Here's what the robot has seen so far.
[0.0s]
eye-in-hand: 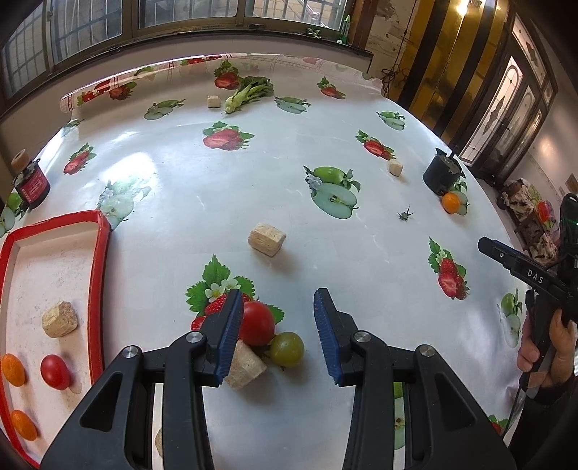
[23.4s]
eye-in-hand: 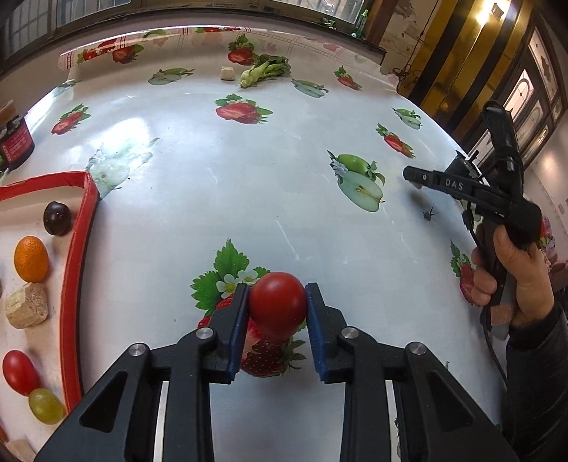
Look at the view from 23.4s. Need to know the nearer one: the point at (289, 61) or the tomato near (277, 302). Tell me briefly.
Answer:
That would be the tomato near (277, 302).
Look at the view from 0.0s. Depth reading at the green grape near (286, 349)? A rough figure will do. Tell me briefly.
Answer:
The green grape near (286, 349) sits about 141mm away.
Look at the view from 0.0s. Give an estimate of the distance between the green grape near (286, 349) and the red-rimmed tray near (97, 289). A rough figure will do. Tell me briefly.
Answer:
164mm
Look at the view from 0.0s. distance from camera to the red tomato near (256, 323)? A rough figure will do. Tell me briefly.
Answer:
Depth: 145mm.
